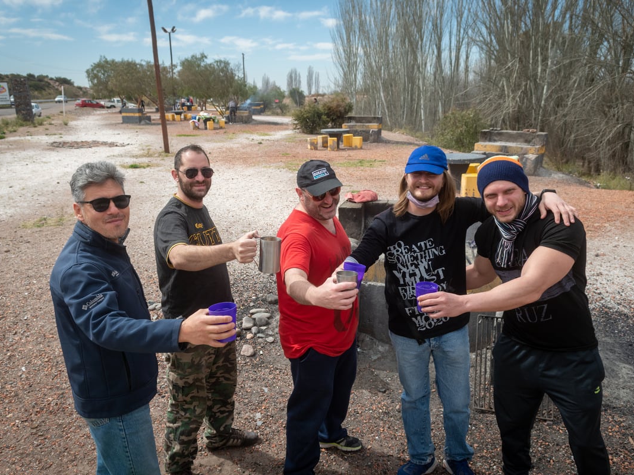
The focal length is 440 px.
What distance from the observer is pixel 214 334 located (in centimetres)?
154

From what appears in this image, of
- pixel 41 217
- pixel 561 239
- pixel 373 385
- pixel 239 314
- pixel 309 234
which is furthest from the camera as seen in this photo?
pixel 41 217

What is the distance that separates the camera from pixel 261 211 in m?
9.20

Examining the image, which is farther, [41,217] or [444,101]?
[444,101]

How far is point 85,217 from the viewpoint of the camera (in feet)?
6.21

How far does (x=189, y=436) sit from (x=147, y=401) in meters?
0.83

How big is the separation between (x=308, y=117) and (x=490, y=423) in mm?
24691

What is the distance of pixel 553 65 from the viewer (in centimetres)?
1785

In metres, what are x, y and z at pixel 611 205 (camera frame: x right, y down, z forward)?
(6.04, -0.67, 9.20)

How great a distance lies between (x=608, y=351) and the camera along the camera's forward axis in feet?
13.4

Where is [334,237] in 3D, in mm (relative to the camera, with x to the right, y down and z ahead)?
(98, 2, 2539)

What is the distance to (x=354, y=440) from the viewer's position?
300cm

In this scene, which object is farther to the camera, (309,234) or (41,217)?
(41,217)

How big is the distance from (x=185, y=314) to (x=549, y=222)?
2.00 m

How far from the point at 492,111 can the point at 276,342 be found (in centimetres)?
1832

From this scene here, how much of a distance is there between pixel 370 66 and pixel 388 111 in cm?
402

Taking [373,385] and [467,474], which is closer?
[467,474]

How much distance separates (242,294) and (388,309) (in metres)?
3.00

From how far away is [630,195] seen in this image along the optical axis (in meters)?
10.1

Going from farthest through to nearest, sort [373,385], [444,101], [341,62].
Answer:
[341,62] > [444,101] > [373,385]

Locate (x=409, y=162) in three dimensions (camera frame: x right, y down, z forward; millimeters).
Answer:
(514, -414, 2458)

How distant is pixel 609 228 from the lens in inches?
305

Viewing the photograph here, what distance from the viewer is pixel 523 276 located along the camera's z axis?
197cm
